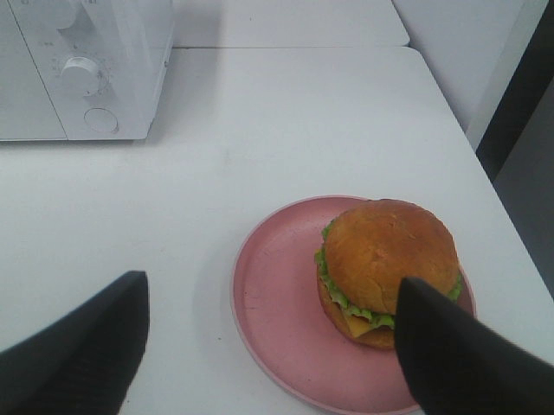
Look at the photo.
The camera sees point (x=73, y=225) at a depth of 0.45 m.
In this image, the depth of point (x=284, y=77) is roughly 0.64 m.
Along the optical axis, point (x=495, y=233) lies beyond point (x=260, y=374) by 0.10 m.
